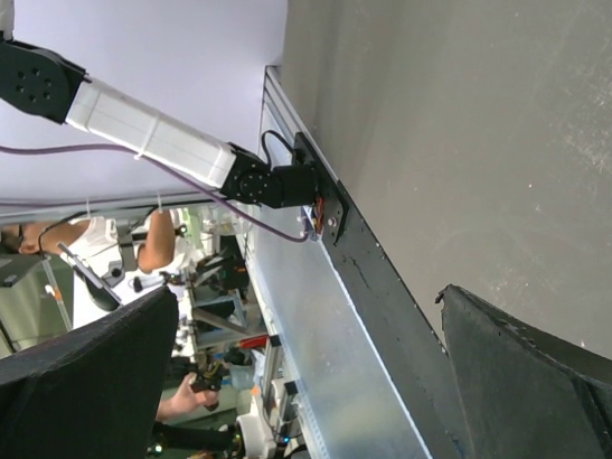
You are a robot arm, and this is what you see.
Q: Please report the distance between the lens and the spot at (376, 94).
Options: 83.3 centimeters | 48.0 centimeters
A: 48.0 centimeters
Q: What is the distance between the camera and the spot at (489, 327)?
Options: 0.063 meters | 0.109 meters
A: 0.109 meters
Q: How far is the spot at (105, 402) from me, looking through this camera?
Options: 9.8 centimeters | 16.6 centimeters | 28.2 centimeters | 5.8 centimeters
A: 9.8 centimeters
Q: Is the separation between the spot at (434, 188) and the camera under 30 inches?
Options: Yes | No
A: Yes
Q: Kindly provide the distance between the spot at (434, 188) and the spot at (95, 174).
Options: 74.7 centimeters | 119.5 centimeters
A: 74.7 centimeters
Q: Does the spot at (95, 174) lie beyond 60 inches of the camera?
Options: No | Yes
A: No
